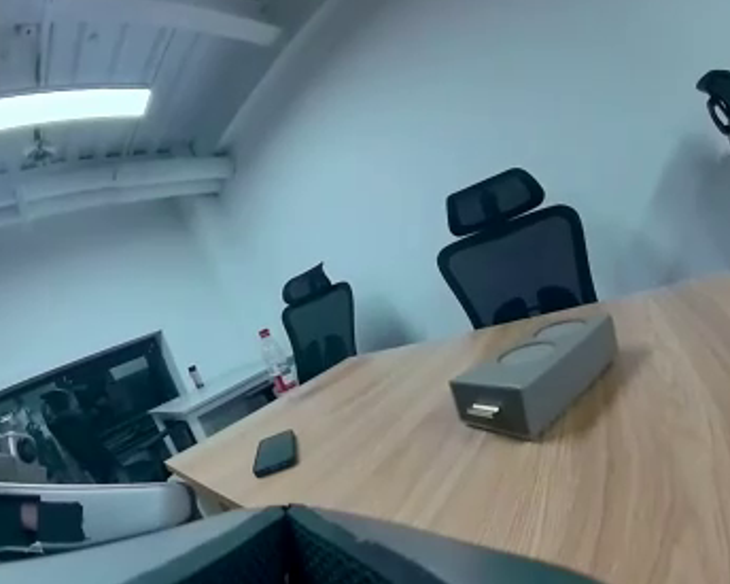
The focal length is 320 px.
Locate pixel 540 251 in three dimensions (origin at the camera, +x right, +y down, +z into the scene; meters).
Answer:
(0.618, -0.154, 1.135)

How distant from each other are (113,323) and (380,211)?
7.382ft

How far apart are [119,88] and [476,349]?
1944 mm

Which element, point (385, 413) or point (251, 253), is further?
point (251, 253)

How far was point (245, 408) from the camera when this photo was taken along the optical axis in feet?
6.413

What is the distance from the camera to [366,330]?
220.8 centimetres

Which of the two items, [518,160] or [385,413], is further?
[518,160]

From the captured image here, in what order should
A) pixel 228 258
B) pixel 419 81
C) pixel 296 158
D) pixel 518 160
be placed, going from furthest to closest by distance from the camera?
pixel 228 258 → pixel 296 158 → pixel 419 81 → pixel 518 160

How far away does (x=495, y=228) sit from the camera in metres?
1.200

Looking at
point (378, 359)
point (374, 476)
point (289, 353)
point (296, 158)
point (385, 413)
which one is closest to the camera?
point (374, 476)

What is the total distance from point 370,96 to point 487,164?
0.762 meters

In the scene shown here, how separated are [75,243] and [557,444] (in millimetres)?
3180

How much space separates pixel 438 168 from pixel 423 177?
0.305 ft

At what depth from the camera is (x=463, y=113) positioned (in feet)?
5.146

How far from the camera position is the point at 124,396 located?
2.071 m

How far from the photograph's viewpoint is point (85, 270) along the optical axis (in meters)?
2.057

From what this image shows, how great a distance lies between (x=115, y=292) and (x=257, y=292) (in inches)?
49.50

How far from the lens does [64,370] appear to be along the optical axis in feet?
5.815

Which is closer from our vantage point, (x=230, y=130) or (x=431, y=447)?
(x=431, y=447)

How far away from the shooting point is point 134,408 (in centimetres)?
210.6

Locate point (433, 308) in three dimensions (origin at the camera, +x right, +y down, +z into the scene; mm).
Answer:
(401, 92, 1905)

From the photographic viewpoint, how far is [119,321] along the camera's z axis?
2.164 meters

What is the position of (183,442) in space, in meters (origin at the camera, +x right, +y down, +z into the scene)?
(-1.359, 1.133, 1.999)
